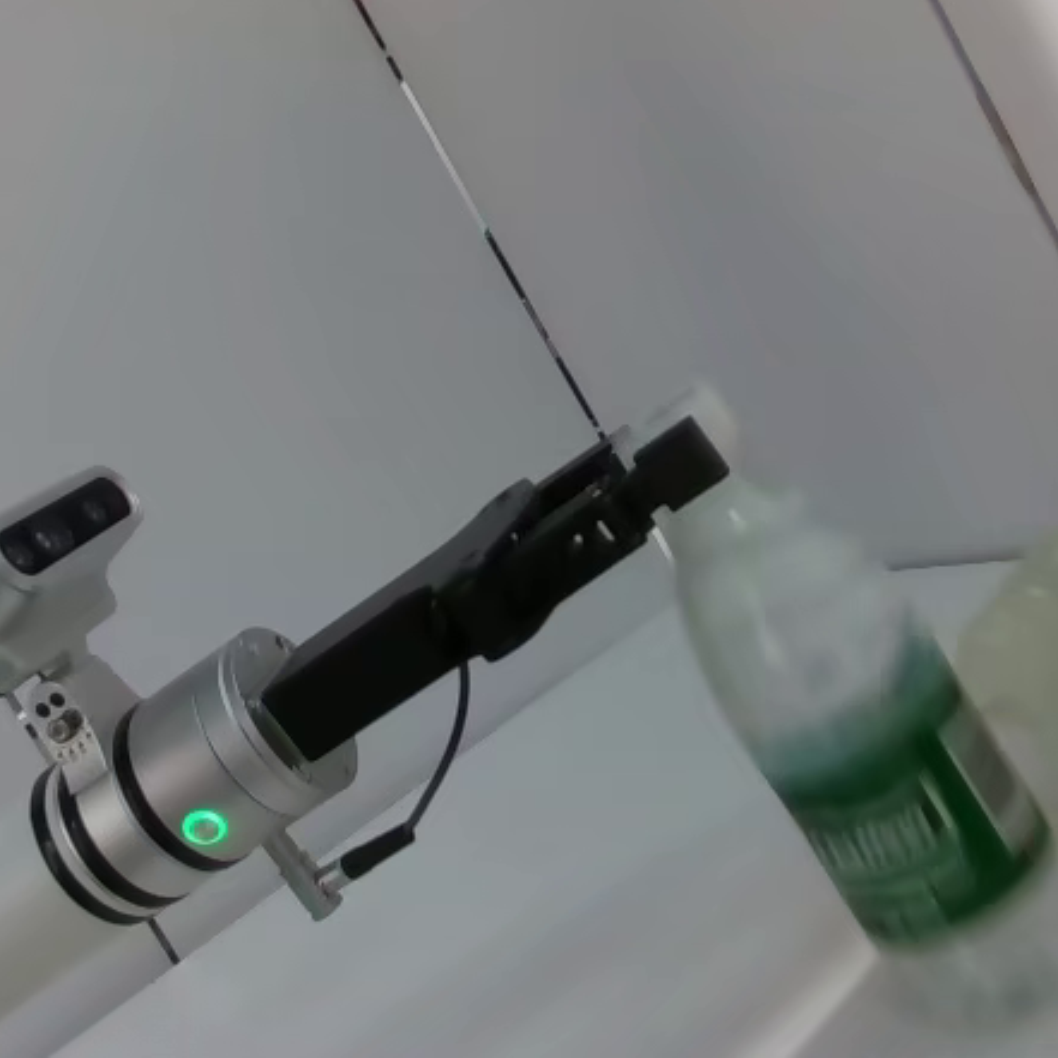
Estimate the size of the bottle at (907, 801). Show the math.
Actual size ≈ 16.1 cm
Opposite edges: (713, 490), (1037, 1009)
Size in the image = √((1037 - 713)² + (1009 - 490)²) = 612 px
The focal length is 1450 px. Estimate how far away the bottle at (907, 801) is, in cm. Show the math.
Depth = focal length · actual size / size in the image = 1450 · 16.1 / 612 = 38.1 cm
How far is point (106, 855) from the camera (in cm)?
41.7
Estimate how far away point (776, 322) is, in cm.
78.0
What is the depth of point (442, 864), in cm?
75.1
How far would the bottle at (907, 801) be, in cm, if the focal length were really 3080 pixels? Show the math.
Depth = focal length · actual size / size in the image = 3080 · 16.1 / 612 = 81.0 cm
